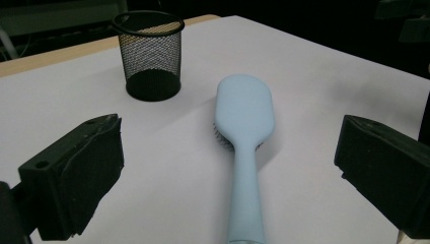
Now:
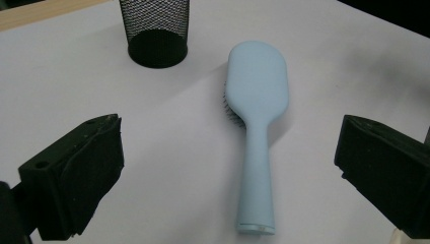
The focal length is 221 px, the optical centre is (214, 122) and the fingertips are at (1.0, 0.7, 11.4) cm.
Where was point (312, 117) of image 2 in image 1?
[301, 141]
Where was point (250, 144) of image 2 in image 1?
[238, 164]
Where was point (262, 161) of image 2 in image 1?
[250, 180]
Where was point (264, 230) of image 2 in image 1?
out of view
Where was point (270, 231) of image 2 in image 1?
out of view
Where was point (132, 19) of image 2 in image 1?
[130, 59]
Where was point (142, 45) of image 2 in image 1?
[139, 82]
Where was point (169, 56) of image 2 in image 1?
[164, 91]
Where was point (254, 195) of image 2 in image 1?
[242, 212]
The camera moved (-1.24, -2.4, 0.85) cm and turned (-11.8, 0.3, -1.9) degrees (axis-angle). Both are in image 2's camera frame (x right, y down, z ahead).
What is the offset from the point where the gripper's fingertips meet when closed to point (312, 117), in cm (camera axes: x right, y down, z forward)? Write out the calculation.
Same point in image 1: (301, 141)
Lens distortion: small
Corrected for the turn = (301, 141) rotated by (11.8, -0.3, 1.9) degrees = (300, 98)
Disparity in y = 98 − 117 = -19 px
Pixels from centre = 98 − 122 = -24 px
Depth = (focal length × move down − pixels from centre × move ahead) ÷ disparity = (221 × (-2.4) − (-24) × 0.85) ÷ (-19) = (-530.4 − (-20.4)) ÷ (-19) = -510 ÷ (-19) = 26.8 cm
Right of the camera = (x − centre x) × depth ÷ focal length = (312 − 214) × 26.8 ÷ 221 = 11.9 cm
Down from the camera = (y − centre y) × depth ÷ focal length = (117 − 122) × 26.8 ÷ 221 = -0.6 cm
Offset = (right, down, depth) − fingertips = (11.9, -0.6, 26.8) − (1.0, 0.7, 11.4) = (10.9, -1.3, 15.4) cm
Would the fingertips close on that exact spot? no
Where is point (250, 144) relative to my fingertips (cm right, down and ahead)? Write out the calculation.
Same point in image 1: (238, 164)
Lens distortion: small
Corrected for the turn = (238, 164) rotated by (11.8, -0.3, 1.9) degrees = (236, 119)
Disparity in y = 119 − 144 = -25 px
Pixels from centre = 119 − 122 = -3 px
Depth = (focal length × move down − pixels from centre × move ahead) ÷ disparity = (221 × (-2.4) − (-3) × 0.85) ÷ (-25) = (-530.4 − (-2.55)) ÷ (-25) = -527.85 ÷ (-25) = 21.1 cm
Right of the camera = (x − centre x) × depth ÷ focal length = (250 − 214) × 21.1 ÷ 221 = 3.4 cm
Down from the camera = (y − centre y) × depth ÷ focal length = (144 − 122) × 21.1 ÷ 221 = 2.1 cm
Offset = (right, down, depth) − fingertips = (3.4, 2.1, 21.1) − (1.0, 0.7, 11.4) = (2.4, 1.4, 9.7) cm
Would the fingertips close on that exact spot? no
